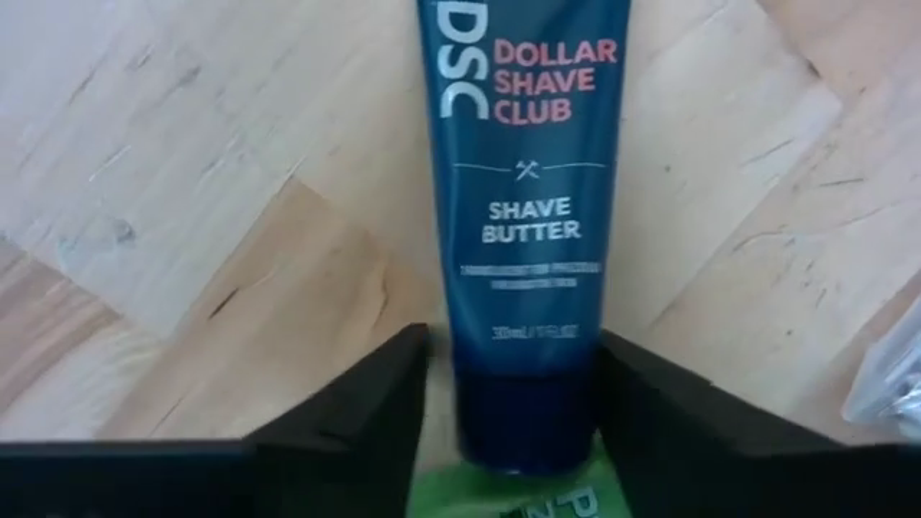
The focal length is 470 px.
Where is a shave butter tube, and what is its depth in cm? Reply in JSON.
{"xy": [523, 56], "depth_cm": 8.2}
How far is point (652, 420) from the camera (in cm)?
7.5
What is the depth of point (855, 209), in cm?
11.0
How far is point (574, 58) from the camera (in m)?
0.083
